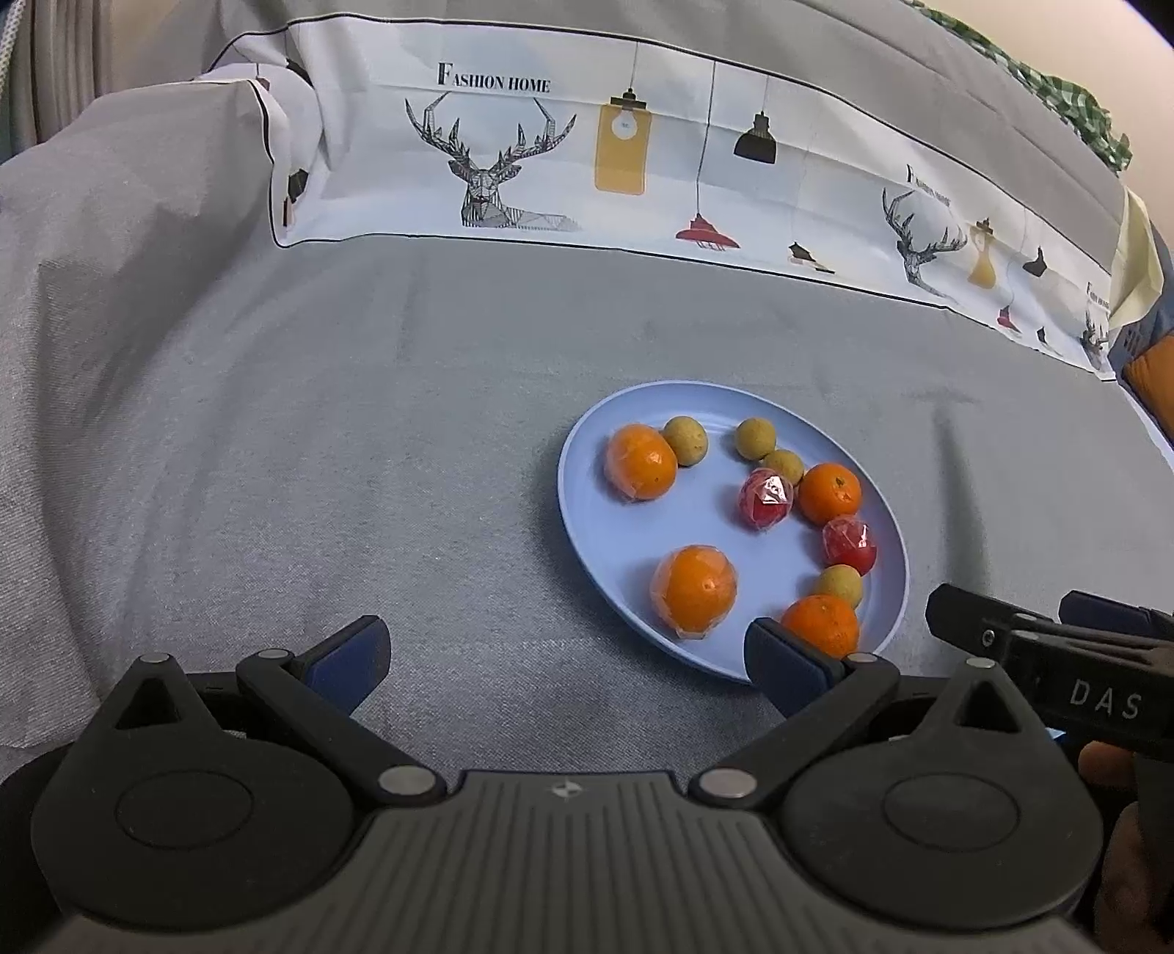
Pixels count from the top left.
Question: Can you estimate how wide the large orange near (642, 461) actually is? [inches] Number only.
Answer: 1.4

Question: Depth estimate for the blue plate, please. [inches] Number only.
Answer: 10.6

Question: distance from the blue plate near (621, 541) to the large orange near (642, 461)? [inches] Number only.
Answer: 1.6

